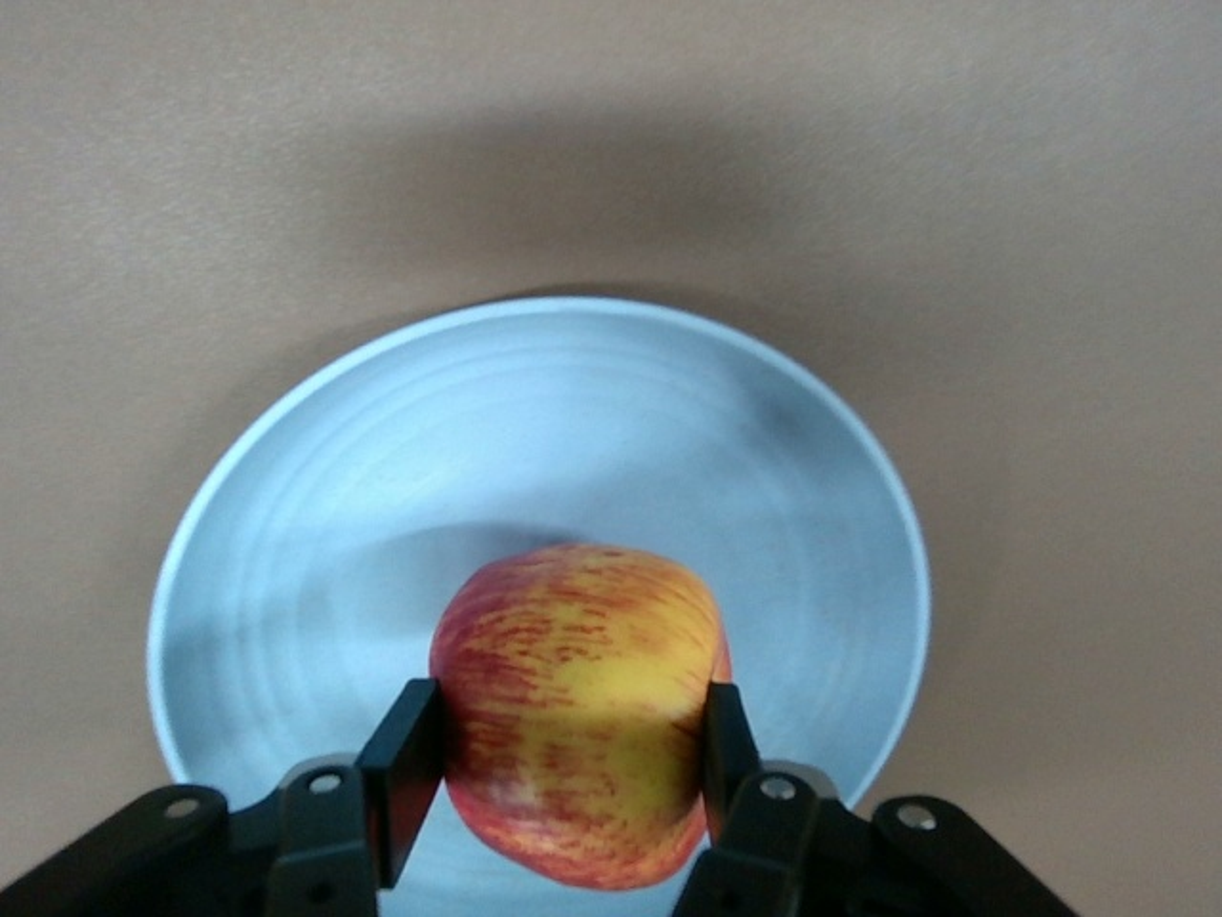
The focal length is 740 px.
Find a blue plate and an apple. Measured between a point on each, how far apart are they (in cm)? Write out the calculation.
Blue plate: at (493, 430), depth: about 18.5 cm
Apple: at (575, 654), depth: about 13.1 cm
Difference across the image: about 4.8 cm
Depth difference = 18.5 - 13.1 = 5.4 cm
Total distance = sqrt(difference across the image^2 + depth difference^2) = sqrt(4.8^2 + 5.4^2) = 7.2 cm
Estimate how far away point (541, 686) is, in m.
0.13
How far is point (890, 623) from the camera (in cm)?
20.8
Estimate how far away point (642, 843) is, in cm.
12.7
